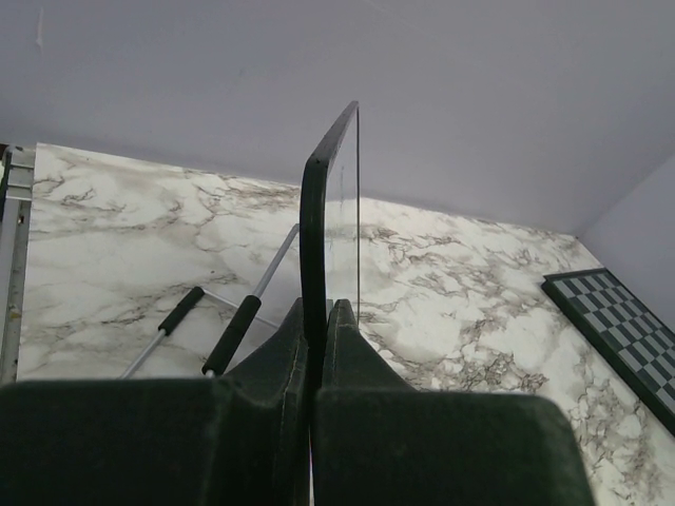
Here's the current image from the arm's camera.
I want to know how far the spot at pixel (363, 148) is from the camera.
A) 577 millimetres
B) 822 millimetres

A) 577 millimetres

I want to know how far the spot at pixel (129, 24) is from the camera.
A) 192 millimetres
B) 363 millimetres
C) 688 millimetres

B) 363 millimetres

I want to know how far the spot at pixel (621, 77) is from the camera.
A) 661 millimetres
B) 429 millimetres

A) 661 millimetres

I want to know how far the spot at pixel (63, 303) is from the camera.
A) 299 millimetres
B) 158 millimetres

A) 299 millimetres

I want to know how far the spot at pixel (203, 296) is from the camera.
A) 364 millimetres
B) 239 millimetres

A) 364 millimetres

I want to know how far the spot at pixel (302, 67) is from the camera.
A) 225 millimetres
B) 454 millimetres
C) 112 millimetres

B) 454 millimetres

